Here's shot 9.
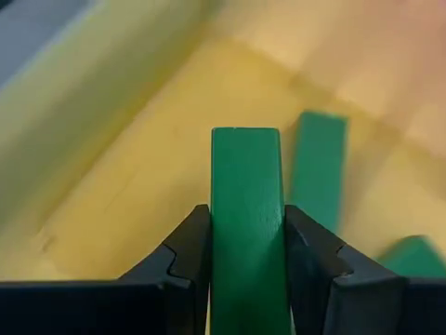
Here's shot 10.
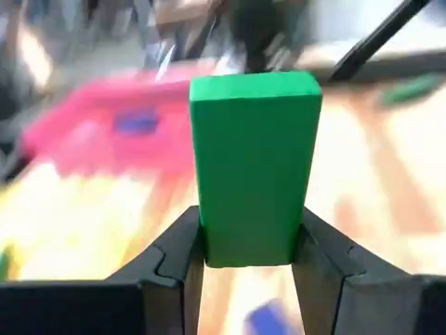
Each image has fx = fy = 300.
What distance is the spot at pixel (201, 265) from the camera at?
3.7 in

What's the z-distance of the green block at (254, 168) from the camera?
3.0 in

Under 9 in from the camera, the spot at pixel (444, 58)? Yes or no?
no

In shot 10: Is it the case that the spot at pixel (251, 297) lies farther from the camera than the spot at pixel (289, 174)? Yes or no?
yes

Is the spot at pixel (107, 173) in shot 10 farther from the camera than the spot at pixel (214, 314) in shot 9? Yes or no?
yes

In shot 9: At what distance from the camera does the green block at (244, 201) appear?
3.8 in

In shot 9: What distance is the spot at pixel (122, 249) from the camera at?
5.7 in

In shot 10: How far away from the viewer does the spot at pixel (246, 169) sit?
3.0 in

